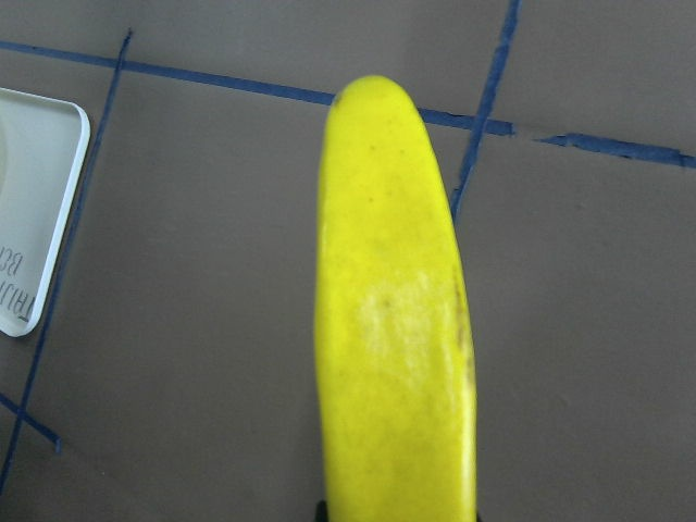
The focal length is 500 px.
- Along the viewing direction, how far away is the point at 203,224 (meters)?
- Around 0.469 meters
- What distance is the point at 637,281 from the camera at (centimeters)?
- Around 31.2 centimeters
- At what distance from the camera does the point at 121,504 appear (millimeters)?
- Around 484 millimeters
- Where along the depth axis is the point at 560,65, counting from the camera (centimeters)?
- Around 34.3 centimeters
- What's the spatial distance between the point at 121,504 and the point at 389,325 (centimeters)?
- Around 48.6 centimeters
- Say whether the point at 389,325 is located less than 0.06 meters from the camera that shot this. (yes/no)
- No
